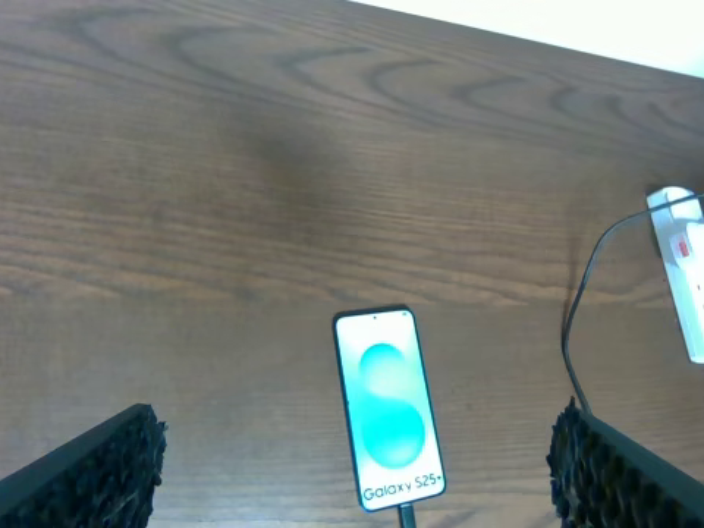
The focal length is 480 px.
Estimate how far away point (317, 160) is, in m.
0.460
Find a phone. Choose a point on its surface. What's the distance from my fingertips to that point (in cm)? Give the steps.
Where the fingertips would meet: pixel (357, 433), depth ≈ 9.5 cm
Phone: pixel (385, 390), depth ≈ 40.3 cm
Forward = object depth - fingertip depth = 40.3 - 9.5 = 30.8 cm
Right of the fingertips ≈ 2.1 cm
Down from the fingertips ≈ 7.3 cm
Total distance = √(forward² + right² + down²) = √(30.8² + 2.1² + 7.3²) = 31.7 cm
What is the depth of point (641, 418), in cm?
48.1
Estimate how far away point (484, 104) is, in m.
0.551
